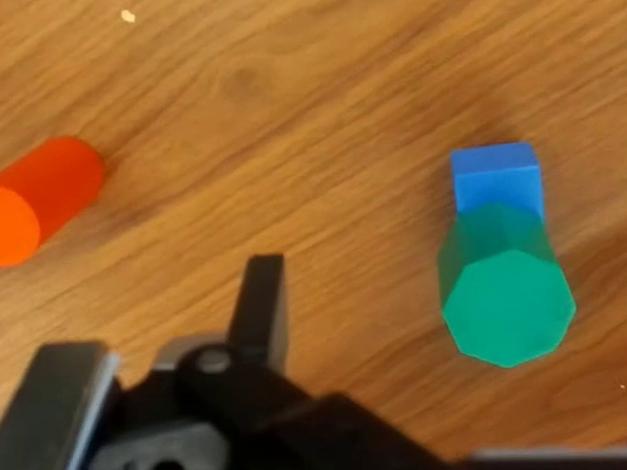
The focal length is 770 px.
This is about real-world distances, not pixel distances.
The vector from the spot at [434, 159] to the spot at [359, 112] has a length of 3.5cm.
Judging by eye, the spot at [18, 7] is 30.4cm from the camera.
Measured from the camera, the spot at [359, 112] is 30.0cm away.
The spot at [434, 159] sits 30.3cm from the camera.
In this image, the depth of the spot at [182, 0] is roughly 29.3cm.
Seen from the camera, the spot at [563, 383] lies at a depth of 33.2cm.
